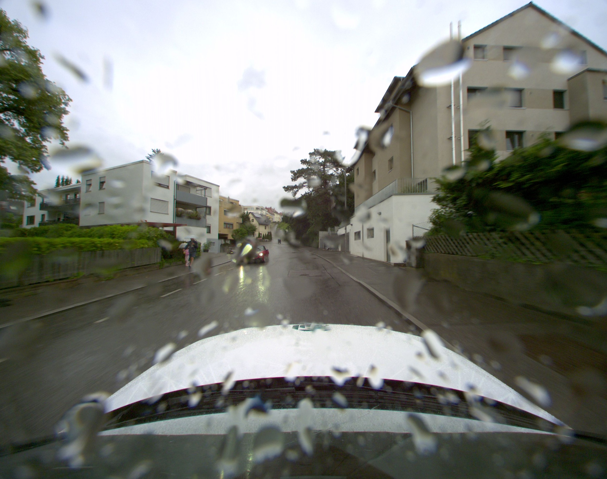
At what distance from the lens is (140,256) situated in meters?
10.6

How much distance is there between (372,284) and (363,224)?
10886 millimetres

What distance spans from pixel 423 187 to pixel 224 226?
42630 millimetres

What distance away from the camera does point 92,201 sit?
1015 inches

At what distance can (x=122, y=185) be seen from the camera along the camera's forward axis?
77.3ft

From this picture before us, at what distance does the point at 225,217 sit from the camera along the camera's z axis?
4870 centimetres

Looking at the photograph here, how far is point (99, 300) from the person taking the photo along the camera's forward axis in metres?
6.05

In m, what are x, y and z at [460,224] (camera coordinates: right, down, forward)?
(4.08, -0.35, 6.07)

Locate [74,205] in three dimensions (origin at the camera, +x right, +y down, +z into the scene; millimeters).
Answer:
(-29942, -4090, 29158)

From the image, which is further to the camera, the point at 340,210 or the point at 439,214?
the point at 340,210

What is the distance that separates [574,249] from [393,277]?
15.7 ft

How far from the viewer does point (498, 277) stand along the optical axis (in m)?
4.92

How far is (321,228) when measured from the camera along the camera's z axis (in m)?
40.9

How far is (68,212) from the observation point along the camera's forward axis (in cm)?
3271

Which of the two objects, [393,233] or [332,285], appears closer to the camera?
[332,285]

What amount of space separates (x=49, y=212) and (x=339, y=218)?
44.4m

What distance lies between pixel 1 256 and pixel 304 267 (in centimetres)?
1031

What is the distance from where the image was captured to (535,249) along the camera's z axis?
4579 mm

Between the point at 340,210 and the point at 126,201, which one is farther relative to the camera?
the point at 340,210

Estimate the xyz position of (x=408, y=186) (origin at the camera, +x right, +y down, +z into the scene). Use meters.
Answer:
(6.76, -3.39, 15.14)

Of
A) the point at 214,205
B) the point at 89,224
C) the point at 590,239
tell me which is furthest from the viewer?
the point at 214,205

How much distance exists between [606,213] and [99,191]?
35429mm

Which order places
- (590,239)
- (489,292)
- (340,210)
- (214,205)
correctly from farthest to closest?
1. (340,210)
2. (214,205)
3. (489,292)
4. (590,239)
